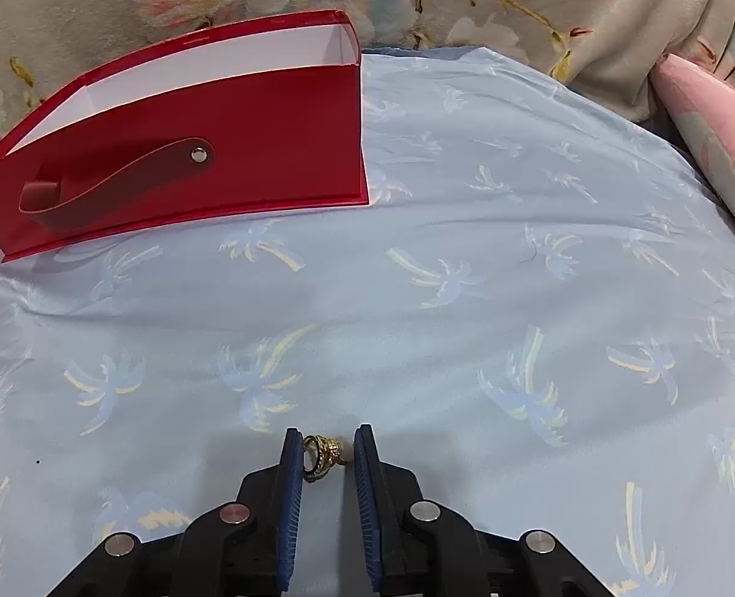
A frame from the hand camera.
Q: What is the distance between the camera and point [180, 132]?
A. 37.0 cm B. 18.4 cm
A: B
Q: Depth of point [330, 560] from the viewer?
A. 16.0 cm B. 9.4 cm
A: B
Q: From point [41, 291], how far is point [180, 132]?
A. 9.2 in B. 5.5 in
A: B
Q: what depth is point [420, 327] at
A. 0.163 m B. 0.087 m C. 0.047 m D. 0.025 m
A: A
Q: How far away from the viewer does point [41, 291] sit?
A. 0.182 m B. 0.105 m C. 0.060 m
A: A
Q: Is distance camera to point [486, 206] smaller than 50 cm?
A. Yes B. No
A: A
